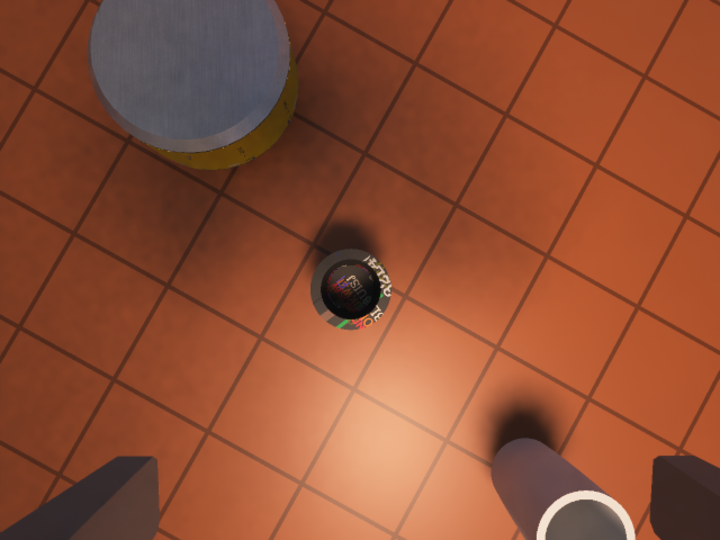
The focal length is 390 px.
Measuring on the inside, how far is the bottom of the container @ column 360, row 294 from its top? approximately 1.1 inches
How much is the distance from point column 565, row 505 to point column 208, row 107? approximately 9.3 inches
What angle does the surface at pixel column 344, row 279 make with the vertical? approximately 90°
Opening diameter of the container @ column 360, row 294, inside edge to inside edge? approximately 1.0 inches
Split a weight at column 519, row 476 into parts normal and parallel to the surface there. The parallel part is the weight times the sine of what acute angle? approximately 89°
